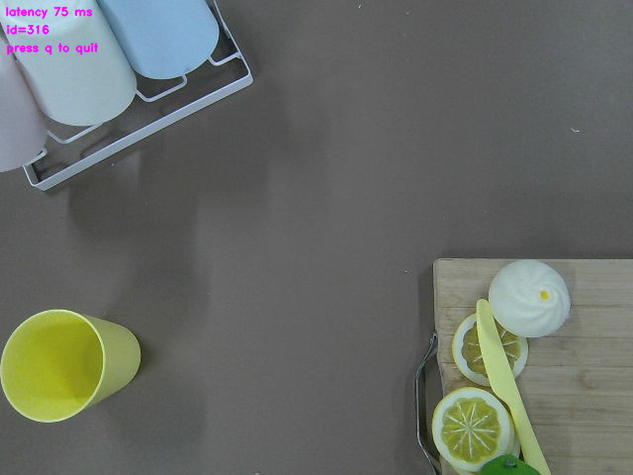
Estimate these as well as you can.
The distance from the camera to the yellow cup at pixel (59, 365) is 37.1 centimetres.
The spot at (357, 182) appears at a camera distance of 41.6 centimetres.
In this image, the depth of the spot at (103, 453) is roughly 38.3 centimetres.
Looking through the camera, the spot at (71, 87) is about 31.7 centimetres away.
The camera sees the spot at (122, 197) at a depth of 42.5 centimetres.
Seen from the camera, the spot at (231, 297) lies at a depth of 40.2 centimetres.
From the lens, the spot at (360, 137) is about 42.4 centimetres away.
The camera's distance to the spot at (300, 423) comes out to 37.9 centimetres.
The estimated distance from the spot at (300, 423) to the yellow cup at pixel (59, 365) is 20.0 centimetres.
